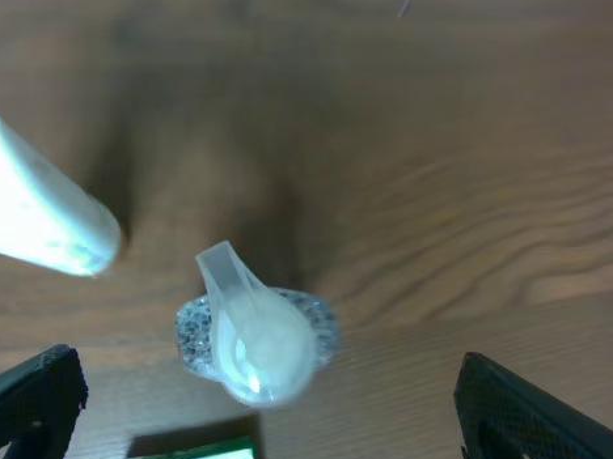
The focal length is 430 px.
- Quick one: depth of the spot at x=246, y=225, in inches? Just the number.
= 12.3
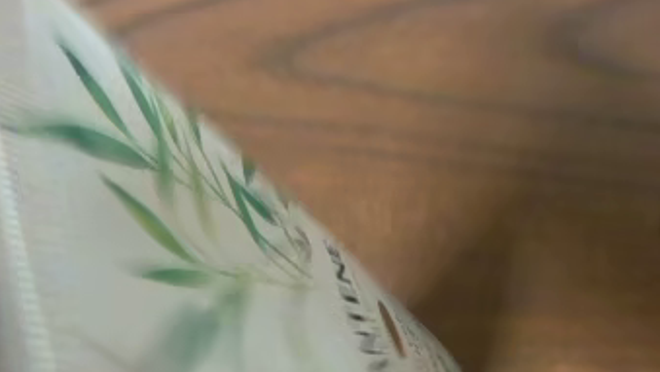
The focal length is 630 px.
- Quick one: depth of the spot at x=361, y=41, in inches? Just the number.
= 12.2
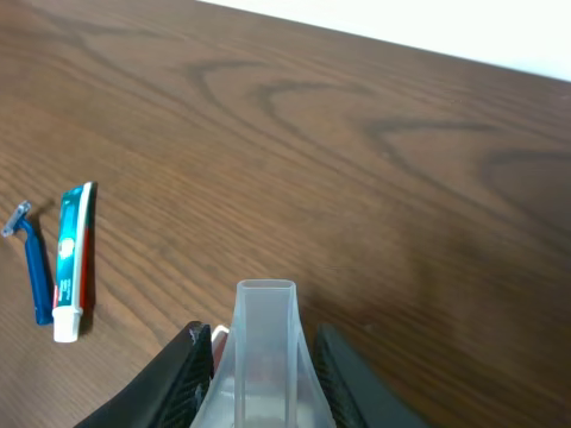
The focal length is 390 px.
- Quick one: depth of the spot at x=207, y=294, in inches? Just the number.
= 11.7
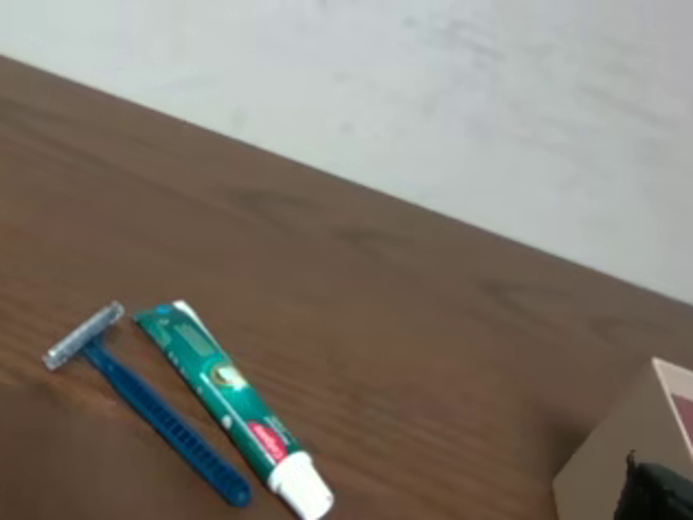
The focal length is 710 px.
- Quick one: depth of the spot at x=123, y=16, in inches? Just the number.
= 22.3
